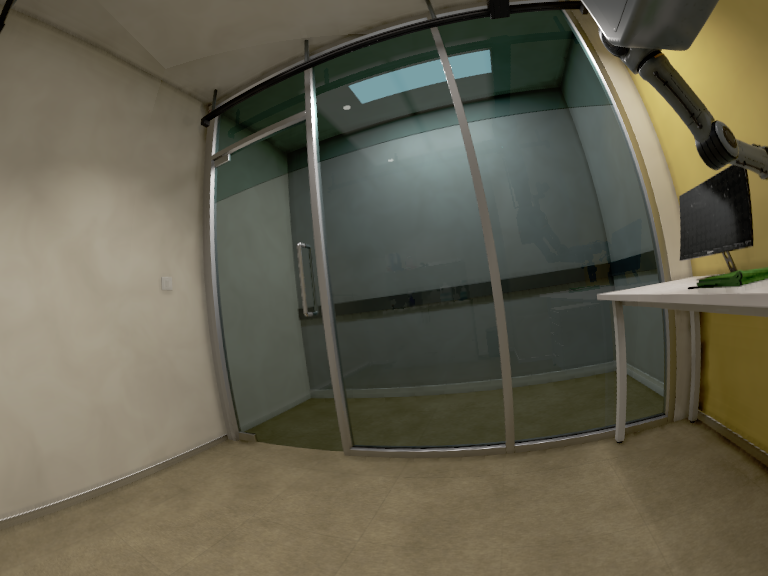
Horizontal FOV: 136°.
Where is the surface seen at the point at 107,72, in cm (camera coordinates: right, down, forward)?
(-180.6, -140.7, 121.7)

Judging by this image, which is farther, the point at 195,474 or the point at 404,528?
the point at 195,474

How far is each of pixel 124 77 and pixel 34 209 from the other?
113.0 centimetres

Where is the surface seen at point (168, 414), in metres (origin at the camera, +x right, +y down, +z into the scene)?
(-1.341, 0.787, 1.599)

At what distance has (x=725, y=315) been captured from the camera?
0.854 metres

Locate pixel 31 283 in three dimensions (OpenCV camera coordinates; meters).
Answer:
(-1.703, -0.022, 0.892)

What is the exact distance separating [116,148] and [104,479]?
75.92 inches

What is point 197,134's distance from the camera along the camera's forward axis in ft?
6.836

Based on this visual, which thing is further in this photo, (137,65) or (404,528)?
(137,65)

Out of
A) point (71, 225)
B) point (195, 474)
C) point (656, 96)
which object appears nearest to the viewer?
point (656, 96)

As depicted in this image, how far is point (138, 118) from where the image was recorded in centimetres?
153.2

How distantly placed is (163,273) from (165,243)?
0.204 m

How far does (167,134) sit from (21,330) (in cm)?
164.1

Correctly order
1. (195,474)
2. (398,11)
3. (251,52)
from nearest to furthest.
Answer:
1. (195,474)
2. (398,11)
3. (251,52)

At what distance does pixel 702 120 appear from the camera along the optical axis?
1.272 feet

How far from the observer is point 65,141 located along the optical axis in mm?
1038

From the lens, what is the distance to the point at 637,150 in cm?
121.6

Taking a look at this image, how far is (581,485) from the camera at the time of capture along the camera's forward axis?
961 millimetres

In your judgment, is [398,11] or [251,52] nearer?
[398,11]

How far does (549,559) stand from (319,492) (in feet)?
3.416

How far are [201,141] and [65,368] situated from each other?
193.1 centimetres

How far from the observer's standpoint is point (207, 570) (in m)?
0.680

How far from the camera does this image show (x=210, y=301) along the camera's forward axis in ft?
6.766
